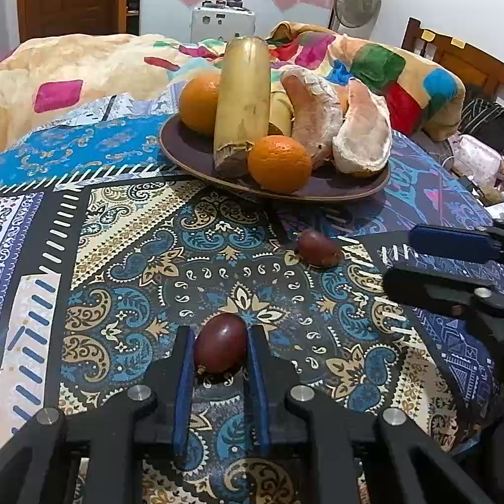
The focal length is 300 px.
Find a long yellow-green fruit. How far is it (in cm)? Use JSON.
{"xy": [244, 88], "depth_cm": 17.7}
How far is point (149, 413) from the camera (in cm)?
7.1
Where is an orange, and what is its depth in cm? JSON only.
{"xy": [280, 164], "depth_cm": 15.7}
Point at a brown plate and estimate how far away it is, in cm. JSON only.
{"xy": [186, 148], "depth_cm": 23.0}
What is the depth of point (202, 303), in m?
0.143
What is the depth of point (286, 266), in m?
0.163
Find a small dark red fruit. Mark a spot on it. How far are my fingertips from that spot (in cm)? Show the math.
Where the fingertips would meet: at (222, 338), depth ≈ 13.1 cm
Small dark red fruit: at (219, 349), depth ≈ 11.2 cm
Ahead = object depth - fingertip depth = 11.2 - 13.1 = -1.9 cm
Right of the fingertips ≈ -0.1 cm
Down from the fingertips ≈ -0.1 cm
Distance = √(ahead² + right² + down²) = √((-1.9)² + (-0.1)² + (-0.1)²) = 1.9 cm
